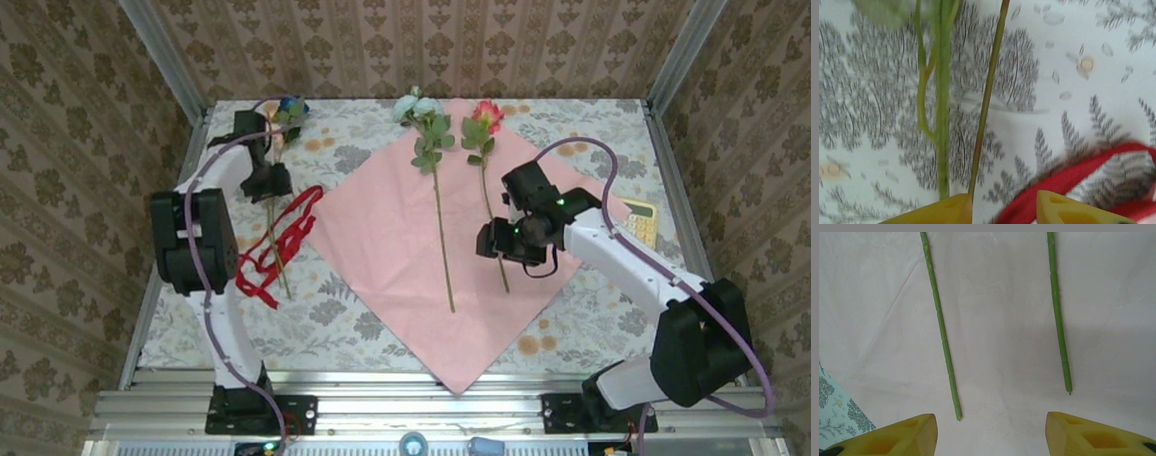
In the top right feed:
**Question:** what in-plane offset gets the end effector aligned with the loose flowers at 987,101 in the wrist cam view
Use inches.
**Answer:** 0.3 inches left, then 1.1 inches up

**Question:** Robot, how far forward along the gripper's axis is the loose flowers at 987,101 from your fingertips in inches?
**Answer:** 1.9 inches

